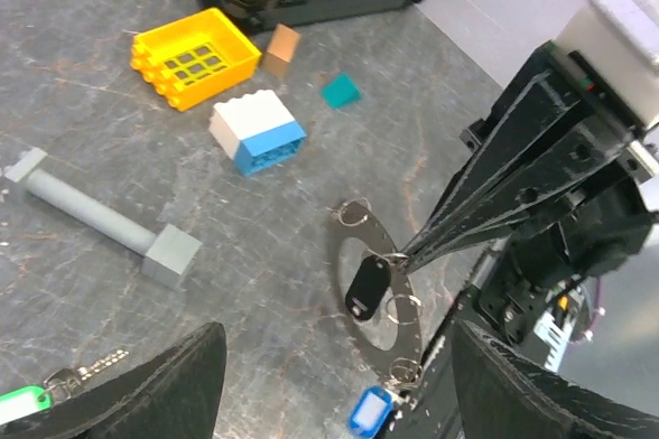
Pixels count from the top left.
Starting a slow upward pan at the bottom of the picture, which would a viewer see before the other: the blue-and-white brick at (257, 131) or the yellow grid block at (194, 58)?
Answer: The blue-and-white brick
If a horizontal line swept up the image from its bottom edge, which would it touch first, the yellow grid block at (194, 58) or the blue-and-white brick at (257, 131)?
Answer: The blue-and-white brick
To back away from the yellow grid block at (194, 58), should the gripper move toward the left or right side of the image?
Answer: Right
